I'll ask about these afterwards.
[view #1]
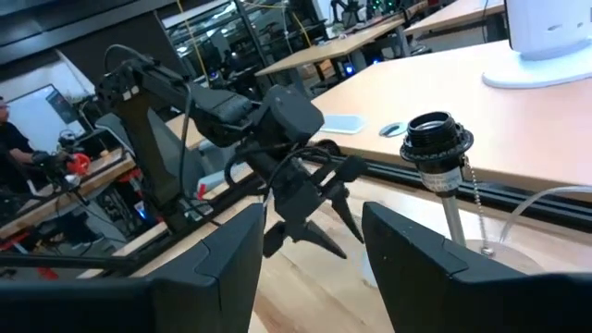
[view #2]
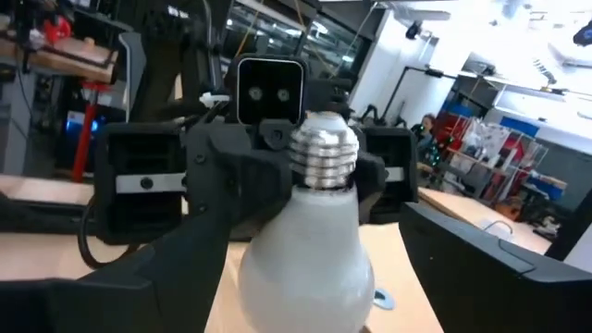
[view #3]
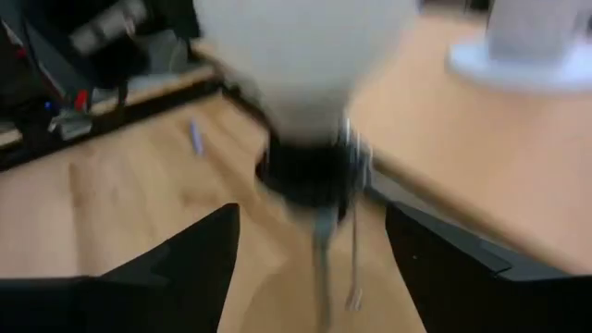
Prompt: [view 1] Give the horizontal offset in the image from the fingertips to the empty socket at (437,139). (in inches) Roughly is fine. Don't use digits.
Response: Four inches to the right

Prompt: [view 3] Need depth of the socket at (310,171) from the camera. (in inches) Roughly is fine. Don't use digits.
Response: Six inches

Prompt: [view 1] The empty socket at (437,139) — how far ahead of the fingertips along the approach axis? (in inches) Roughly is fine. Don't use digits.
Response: Five inches

